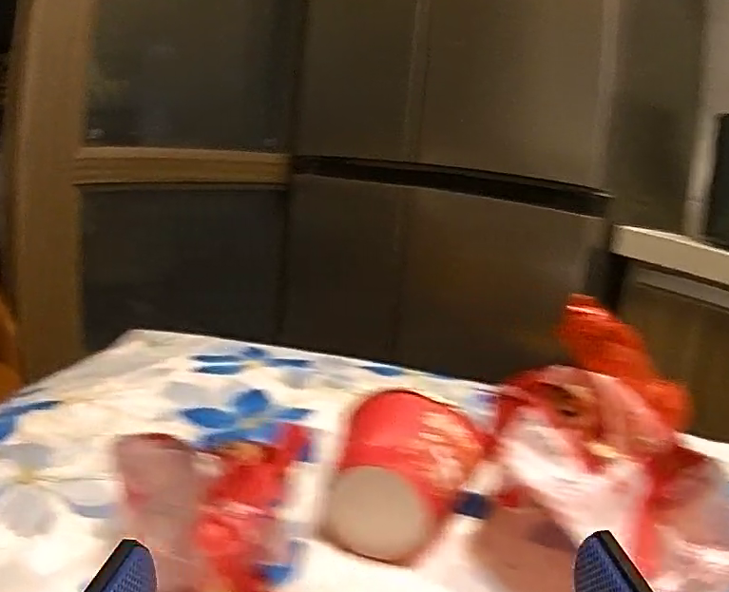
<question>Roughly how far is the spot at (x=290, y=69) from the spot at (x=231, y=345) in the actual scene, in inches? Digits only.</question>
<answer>37.4</answer>
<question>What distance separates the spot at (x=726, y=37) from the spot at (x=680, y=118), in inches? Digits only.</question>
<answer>14.6</answer>
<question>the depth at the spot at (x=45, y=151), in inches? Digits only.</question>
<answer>36.5</answer>
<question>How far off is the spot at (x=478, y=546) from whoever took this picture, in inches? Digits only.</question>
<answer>10.6</answer>
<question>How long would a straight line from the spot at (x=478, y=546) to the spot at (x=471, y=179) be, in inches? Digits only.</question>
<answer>31.1</answer>
